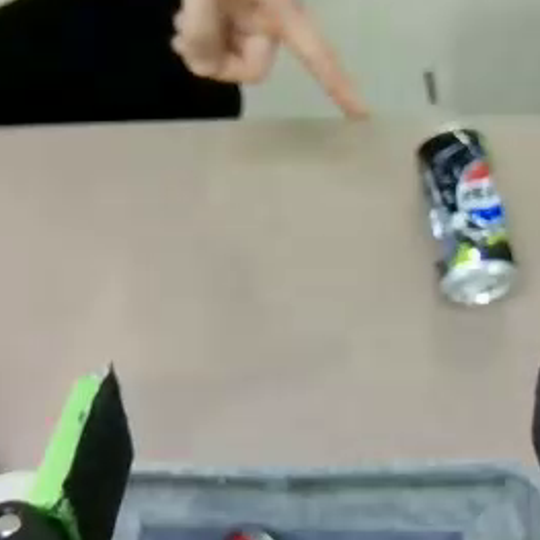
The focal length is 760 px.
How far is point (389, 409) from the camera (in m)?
0.469
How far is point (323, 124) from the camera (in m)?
0.582
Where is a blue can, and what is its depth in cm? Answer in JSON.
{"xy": [467, 216], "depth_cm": 48.2}
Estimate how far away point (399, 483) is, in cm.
40.4
